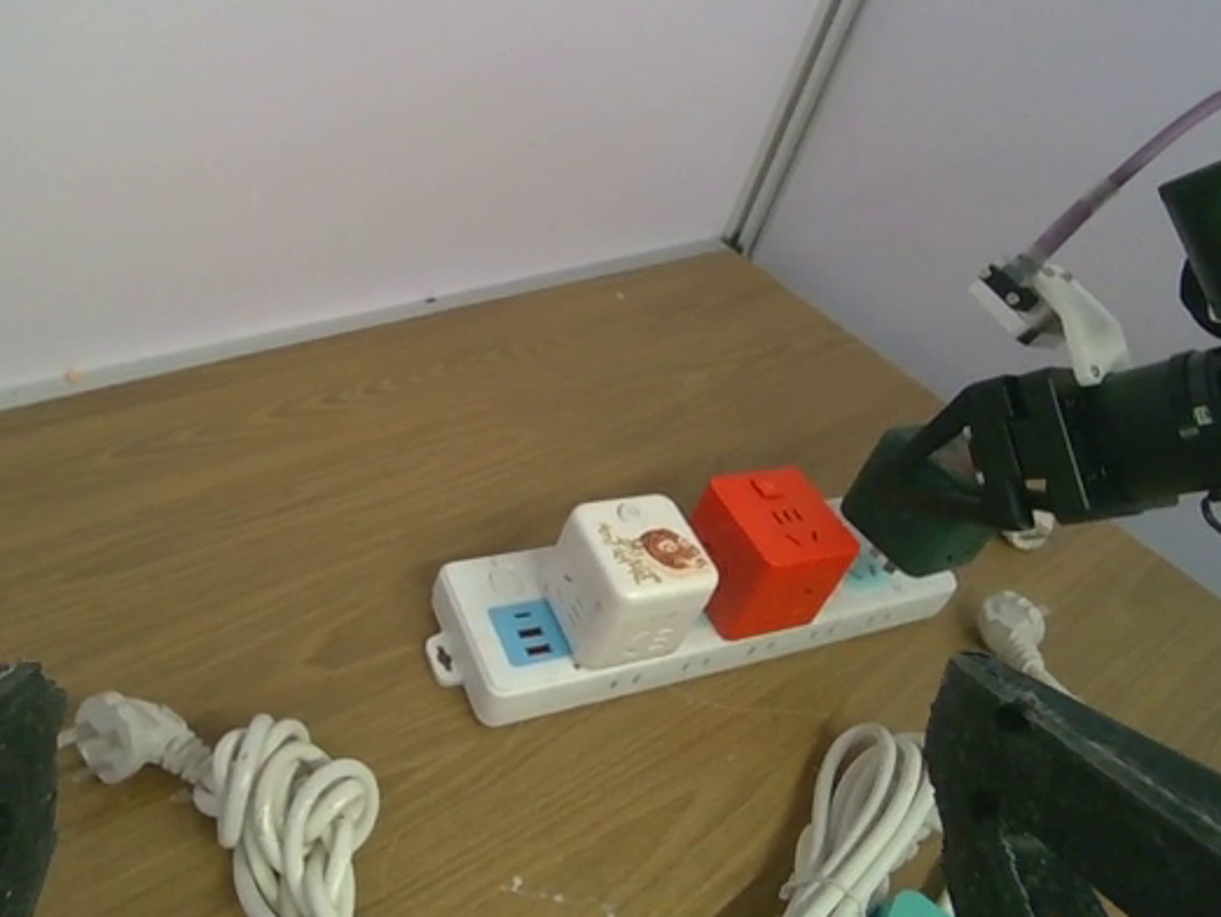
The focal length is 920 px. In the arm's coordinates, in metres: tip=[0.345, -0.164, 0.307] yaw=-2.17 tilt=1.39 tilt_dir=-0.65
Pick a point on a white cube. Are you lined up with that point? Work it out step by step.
White cube: pixel (630, 576)
Spot straight below the gripper: below the image
Gap right in the image ≈ 0.109 m
Gap up in the image ≈ 0.216 m
Image right, in the arm's axes = (cos(yaw), sin(yaw)) = (cos(-2.17), sin(-2.17)) = (-0.564, -0.826)
Image up, in the arm's axes = (-sin(yaw), cos(yaw)) = (0.826, -0.564)
Move = gap right × image right + gap up × image up = 0.109 × (-0.564, -0.826) + 0.216 × (0.826, -0.564) = (0.117, -0.212) m
Target = tip + move = (0.345, -0.164) + (0.117, -0.212) = (0.462, -0.376) m
Length of the move = √(0.117² + (-0.212)²) = 0.242 m
Lined up (within 0.02 m)? 0.242 ≥ 0.02, so no
